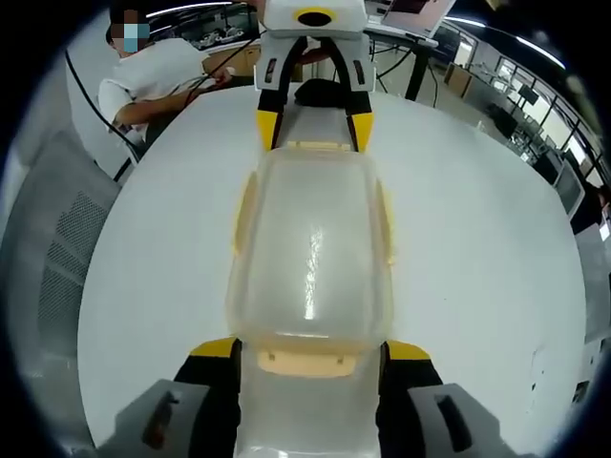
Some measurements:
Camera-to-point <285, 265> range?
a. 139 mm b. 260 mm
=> a.
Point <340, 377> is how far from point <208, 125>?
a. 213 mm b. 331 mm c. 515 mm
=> b.
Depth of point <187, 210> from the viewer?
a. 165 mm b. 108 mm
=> a.
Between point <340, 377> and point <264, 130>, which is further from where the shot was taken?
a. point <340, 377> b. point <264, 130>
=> b.
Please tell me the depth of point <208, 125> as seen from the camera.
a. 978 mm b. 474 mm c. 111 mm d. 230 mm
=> d.
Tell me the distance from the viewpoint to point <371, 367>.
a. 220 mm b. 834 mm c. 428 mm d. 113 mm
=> d.
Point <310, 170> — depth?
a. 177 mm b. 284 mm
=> a.
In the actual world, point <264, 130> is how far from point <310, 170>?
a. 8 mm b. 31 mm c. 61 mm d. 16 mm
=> c.
